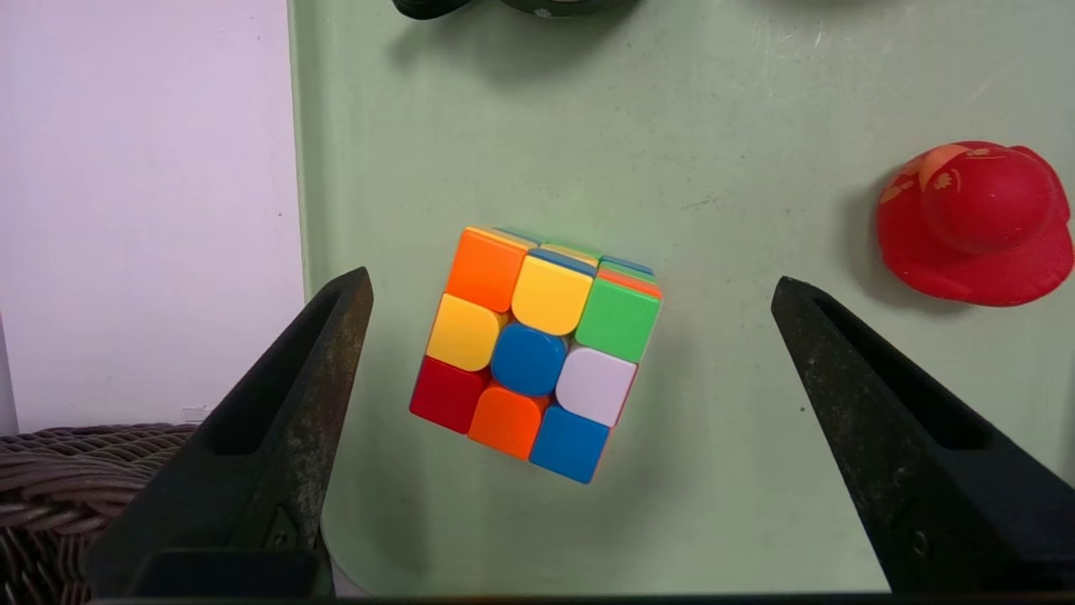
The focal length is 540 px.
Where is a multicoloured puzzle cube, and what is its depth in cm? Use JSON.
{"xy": [533, 353], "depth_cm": 14.5}
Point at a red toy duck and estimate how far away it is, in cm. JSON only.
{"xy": [974, 222], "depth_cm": 13.2}
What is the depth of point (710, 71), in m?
0.175
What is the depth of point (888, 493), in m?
0.084
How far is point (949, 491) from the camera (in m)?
0.071
